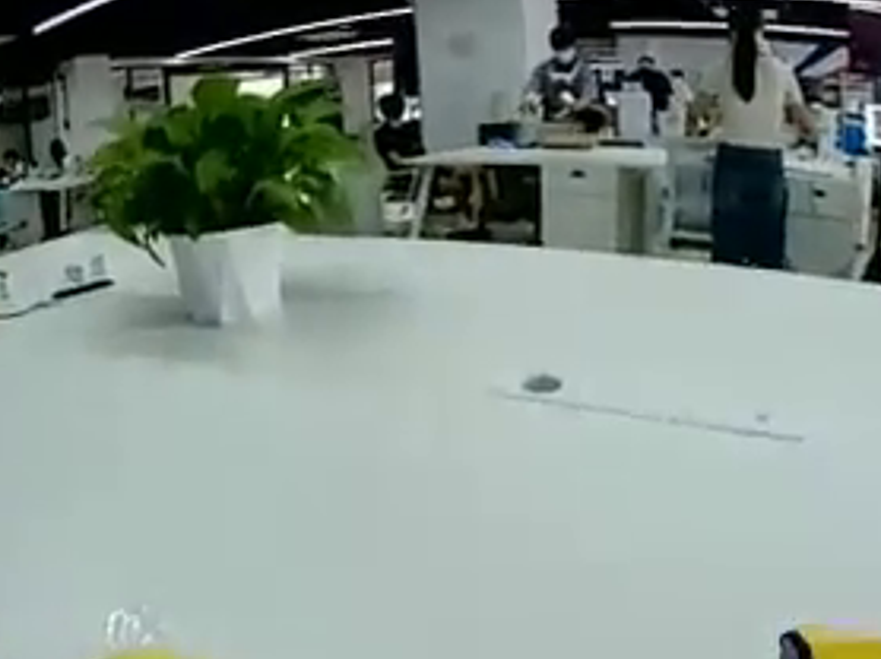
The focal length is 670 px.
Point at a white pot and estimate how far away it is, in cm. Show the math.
Position in the image: (226, 270)
Endpoints: (177, 285), (281, 270)
Size in the image = sqrt((281 - 177)^2 + (285 - 270)^2) = 105 px
Actual size: about 14.0 cm
Distance = focal length * actual size / size in the image = 670 * 14.0 / 105 = 89.3 cm
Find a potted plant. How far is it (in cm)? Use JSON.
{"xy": [204, 175], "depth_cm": 71.3}
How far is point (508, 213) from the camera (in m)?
4.04
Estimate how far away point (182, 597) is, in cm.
37.1
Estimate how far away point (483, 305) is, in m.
0.88
